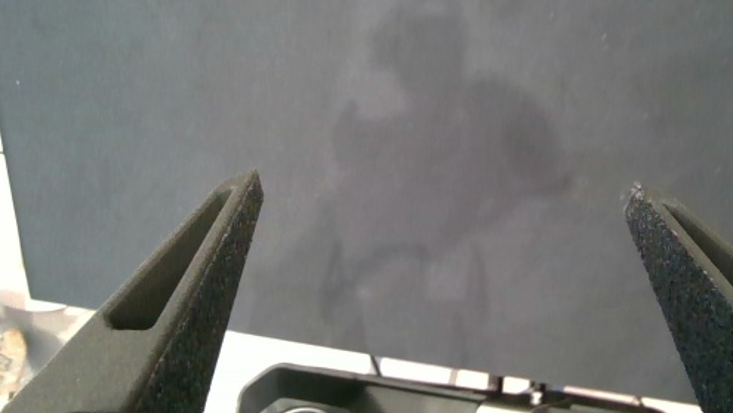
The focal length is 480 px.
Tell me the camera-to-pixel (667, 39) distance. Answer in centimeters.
28.8
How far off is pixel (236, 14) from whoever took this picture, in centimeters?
31.9
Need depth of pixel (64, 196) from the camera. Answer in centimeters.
38.7
